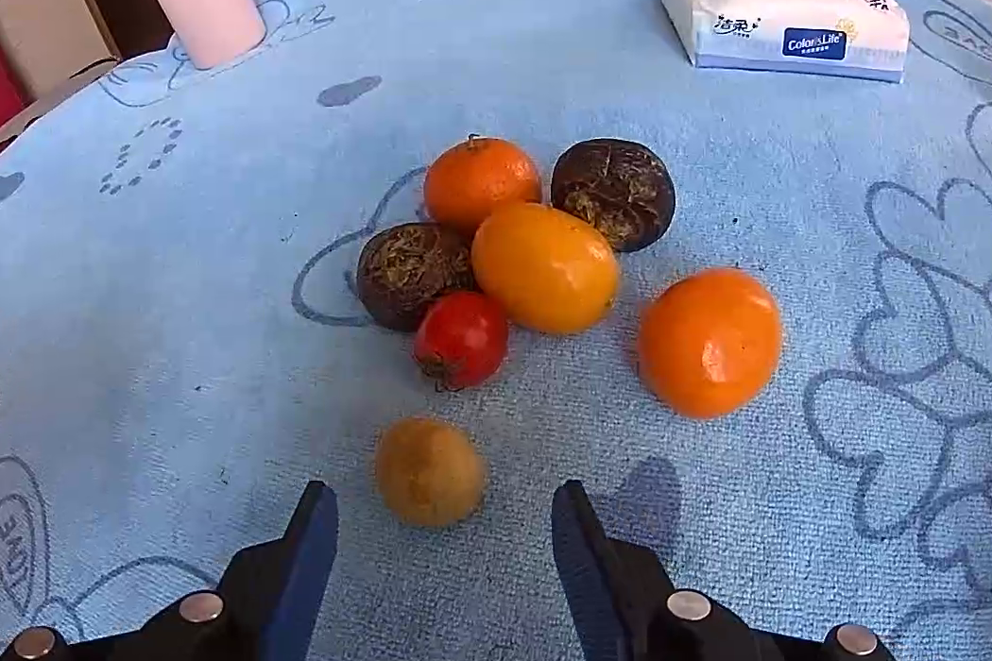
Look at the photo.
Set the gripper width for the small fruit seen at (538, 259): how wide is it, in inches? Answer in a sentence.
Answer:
In reality, the small fruit seen at (538, 259) is 1.7 inches wide.
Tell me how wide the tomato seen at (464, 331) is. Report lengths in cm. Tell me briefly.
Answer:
Width-wise, the tomato seen at (464, 331) comes in at 2.7 centimeters.
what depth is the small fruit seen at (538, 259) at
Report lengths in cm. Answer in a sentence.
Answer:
Along the camera's viewing axis, the small fruit seen at (538, 259) is 15.5 centimeters out.
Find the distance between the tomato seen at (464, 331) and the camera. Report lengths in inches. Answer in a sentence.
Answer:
The distance between the lens and the tomato seen at (464, 331) is 6.2 inches.
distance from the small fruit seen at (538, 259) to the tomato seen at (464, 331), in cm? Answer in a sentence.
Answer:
Taking depth into account, the small fruit seen at (538, 259) and the tomato seen at (464, 331) are 2.8 centimeters apart.
